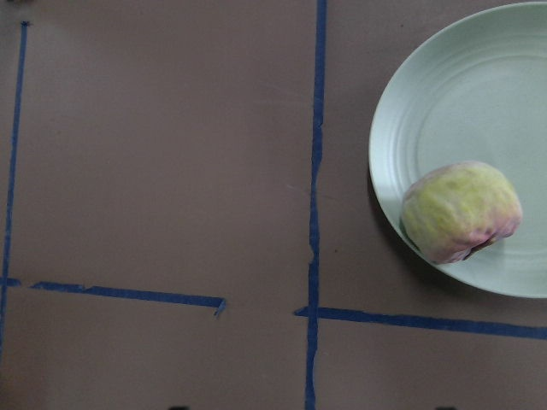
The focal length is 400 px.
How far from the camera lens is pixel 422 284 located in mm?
342

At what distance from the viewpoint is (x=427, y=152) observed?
34.3cm

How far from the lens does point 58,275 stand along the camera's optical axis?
1.542ft

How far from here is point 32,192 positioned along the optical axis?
1.622 feet

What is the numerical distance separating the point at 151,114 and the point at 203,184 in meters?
0.107

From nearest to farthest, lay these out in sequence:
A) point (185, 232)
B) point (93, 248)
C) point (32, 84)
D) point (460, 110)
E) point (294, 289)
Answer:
point (460, 110) < point (294, 289) < point (185, 232) < point (93, 248) < point (32, 84)

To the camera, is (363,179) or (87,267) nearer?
(363,179)

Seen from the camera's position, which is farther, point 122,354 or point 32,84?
point 32,84

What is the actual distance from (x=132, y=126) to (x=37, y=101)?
0.156m

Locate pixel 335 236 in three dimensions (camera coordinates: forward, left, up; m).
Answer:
(0.370, -0.057, -0.030)

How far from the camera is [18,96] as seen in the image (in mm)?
517

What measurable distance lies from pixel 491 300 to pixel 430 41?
220 millimetres

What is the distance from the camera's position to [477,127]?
33.3cm

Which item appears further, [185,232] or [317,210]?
[185,232]

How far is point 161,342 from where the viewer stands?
1.373ft

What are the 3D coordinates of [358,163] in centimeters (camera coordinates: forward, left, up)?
(36.9, -7.8, 3.7)

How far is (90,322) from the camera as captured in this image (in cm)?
44.9

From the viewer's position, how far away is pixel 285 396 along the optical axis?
37.2 centimetres

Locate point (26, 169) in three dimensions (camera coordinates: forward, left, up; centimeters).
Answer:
(50.1, 31.4, 4.3)

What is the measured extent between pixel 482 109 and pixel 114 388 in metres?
0.460

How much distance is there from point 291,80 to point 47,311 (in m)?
0.390

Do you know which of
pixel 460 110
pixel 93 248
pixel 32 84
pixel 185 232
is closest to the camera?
pixel 460 110

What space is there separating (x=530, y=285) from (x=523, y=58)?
0.185m
